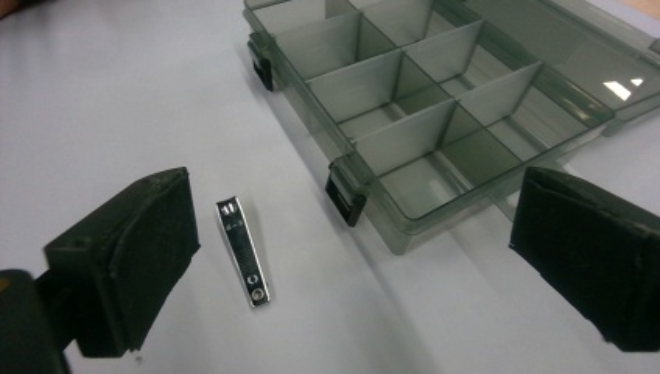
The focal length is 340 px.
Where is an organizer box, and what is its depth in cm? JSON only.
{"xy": [435, 117], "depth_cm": 17.7}
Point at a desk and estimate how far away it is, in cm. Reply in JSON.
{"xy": [117, 94], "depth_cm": 24.0}
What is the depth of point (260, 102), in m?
0.234
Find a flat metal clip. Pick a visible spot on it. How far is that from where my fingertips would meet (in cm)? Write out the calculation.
Where the fingertips would meet: at (356, 206), depth ≈ 11.2 cm
Flat metal clip: at (243, 251), depth ≈ 16.4 cm
Forward = object depth - fingertip depth = 16.4 - 11.2 = 5.2 cm
Right of the fingertips ≈ -5.0 cm
Down from the fingertips ≈ 2.5 cm
Distance = √(forward² + right² + down²) = √(5.2² + (-5.0)² + 2.5²) = 7.6 cm
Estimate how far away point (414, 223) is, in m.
0.136
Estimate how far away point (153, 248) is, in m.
0.071
